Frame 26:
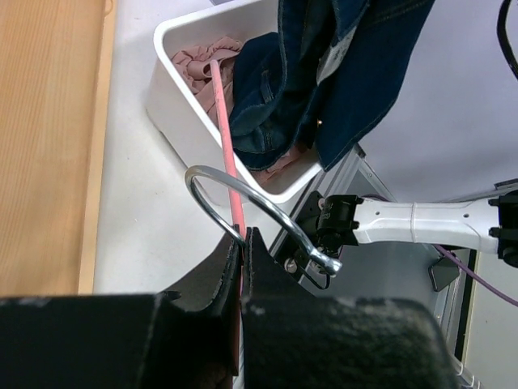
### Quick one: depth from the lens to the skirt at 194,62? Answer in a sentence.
In camera coordinates, the skirt at 194,62 has a depth of 0.463m.

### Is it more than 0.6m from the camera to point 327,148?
No.

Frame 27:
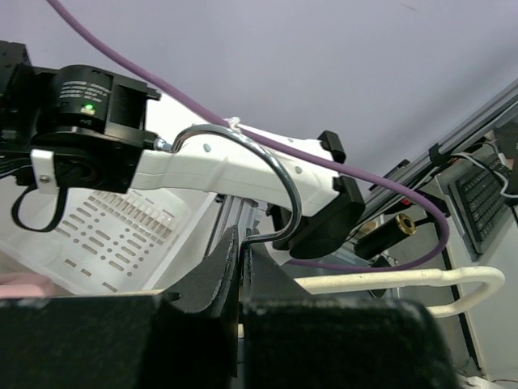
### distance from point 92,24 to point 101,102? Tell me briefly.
Straight-line distance, point 92,24 to point 101,102: 0.504m.

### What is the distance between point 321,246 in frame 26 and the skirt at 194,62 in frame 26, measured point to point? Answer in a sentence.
Between point 321,246 in frame 26 and the skirt at 194,62 in frame 26, the distance is 0.373m.

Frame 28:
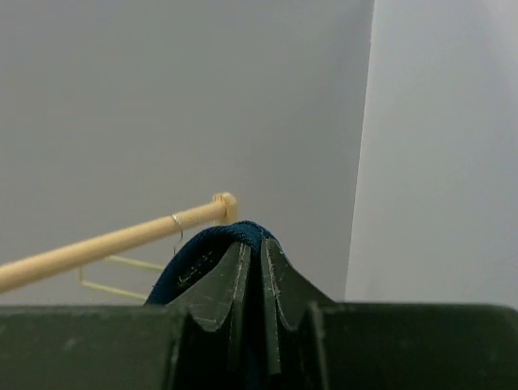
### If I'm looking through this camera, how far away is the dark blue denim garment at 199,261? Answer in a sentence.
The distance between the camera and the dark blue denim garment at 199,261 comes out to 0.165m.

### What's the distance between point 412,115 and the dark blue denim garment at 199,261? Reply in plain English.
Straight-line distance, point 412,115 to the dark blue denim garment at 199,261: 0.550m.

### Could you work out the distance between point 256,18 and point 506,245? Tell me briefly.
Measured point to point, point 256,18 and point 506,245 are 0.502m apart.

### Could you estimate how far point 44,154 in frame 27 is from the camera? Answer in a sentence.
From the look of it, point 44,154 in frame 27 is 0.184m from the camera.

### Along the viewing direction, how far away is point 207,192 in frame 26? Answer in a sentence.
Looking through the camera, point 207,192 in frame 26 is about 0.528m away.

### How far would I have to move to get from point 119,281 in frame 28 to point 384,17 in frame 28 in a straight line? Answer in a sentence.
Measured point to point, point 119,281 in frame 28 and point 384,17 in frame 28 are 0.725m apart.

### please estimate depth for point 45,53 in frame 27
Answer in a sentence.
The picture puts point 45,53 in frame 27 at a depth of 0.646m.

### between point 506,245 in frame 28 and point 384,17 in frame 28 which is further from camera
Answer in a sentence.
Ranking point 506,245 in frame 28 and point 384,17 in frame 28 by depth, the farther comes out as point 384,17 in frame 28.

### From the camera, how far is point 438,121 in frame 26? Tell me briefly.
Point 438,121 in frame 26 sits 0.661m from the camera.

